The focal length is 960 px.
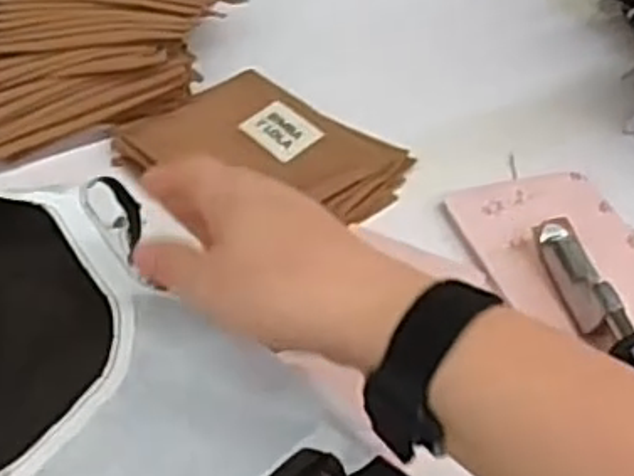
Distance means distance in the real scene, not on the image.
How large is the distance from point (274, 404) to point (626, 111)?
18.71 inches

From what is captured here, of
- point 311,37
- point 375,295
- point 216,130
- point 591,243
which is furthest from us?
point 311,37

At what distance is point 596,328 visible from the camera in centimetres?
59.2

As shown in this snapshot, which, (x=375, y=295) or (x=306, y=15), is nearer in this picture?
(x=375, y=295)

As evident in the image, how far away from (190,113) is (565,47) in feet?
1.142

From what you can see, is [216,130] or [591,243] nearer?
[591,243]

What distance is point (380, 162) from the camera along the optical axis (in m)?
0.705

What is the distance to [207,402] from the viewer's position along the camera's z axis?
17.59 inches

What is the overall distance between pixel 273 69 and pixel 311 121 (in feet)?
0.417

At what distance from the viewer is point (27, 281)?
1.698 feet

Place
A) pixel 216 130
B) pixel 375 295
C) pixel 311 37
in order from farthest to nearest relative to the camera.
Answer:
pixel 311 37 > pixel 216 130 > pixel 375 295

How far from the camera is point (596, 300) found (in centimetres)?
58.6

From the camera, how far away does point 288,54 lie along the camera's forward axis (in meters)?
0.872

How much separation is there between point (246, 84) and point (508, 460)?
1.694 ft

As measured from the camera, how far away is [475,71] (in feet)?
2.762

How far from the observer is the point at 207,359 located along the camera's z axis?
0.448 m

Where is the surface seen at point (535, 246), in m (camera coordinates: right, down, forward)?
(0.147, 0.006, 0.648)

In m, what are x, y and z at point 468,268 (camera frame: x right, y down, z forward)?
(0.103, 0.020, 0.652)

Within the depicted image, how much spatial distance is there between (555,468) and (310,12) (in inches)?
27.73

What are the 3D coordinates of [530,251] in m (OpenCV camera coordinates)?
(0.144, 0.009, 0.647)

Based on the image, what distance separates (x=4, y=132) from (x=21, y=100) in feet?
0.086

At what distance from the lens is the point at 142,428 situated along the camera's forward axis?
1.480 ft

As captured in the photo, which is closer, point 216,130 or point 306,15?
point 216,130
